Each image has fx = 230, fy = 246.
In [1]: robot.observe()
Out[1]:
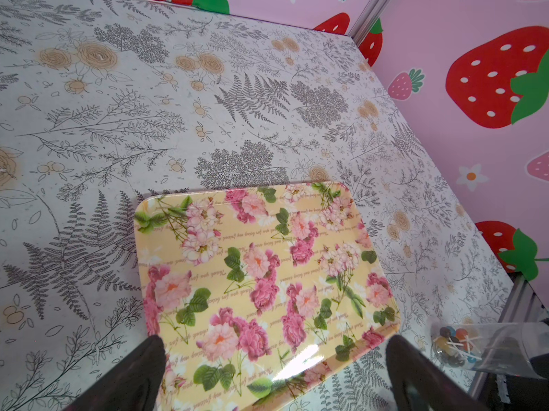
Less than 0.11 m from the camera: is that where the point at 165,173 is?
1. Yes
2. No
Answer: 2
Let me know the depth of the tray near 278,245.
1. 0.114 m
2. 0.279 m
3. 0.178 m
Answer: 2
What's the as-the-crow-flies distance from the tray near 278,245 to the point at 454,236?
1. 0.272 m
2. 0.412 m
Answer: 2
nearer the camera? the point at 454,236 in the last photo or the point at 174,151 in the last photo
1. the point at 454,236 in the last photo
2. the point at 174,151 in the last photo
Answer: 2
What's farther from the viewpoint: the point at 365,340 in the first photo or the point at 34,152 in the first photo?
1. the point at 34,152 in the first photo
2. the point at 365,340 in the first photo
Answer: 2
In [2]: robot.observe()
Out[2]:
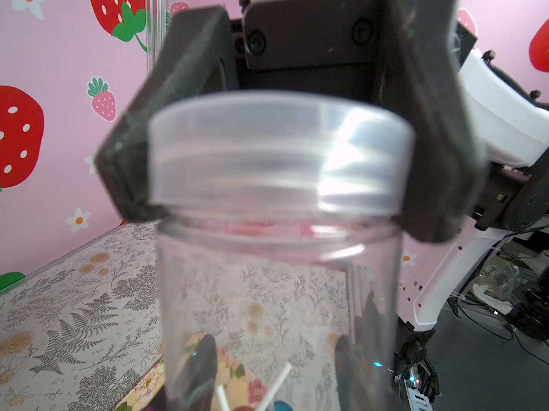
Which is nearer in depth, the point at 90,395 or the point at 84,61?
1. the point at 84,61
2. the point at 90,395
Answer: 2
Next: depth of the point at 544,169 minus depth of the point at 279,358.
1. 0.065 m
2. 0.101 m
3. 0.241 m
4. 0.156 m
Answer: 4
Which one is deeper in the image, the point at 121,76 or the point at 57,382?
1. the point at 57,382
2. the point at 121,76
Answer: 2
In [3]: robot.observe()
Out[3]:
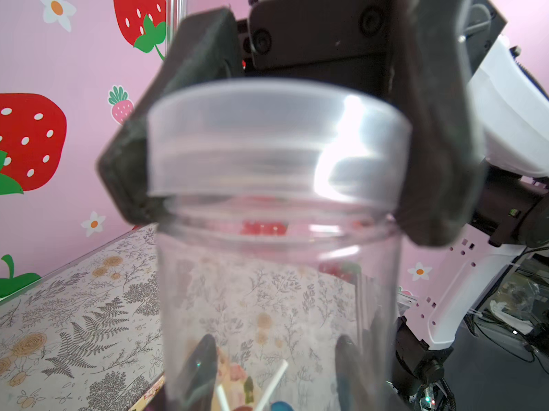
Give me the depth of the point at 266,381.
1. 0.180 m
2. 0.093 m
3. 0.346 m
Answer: 2
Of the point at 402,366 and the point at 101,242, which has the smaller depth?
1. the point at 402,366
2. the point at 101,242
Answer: 1
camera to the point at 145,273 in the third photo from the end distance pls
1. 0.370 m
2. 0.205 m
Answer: 2
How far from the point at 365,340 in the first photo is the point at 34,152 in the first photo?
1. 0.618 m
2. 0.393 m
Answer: 2
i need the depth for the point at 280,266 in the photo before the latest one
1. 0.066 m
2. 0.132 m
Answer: 1
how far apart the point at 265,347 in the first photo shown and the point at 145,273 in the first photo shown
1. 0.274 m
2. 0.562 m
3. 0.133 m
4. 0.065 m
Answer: 3
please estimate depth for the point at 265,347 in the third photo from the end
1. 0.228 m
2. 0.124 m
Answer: 1
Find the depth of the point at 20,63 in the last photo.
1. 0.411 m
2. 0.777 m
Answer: 1
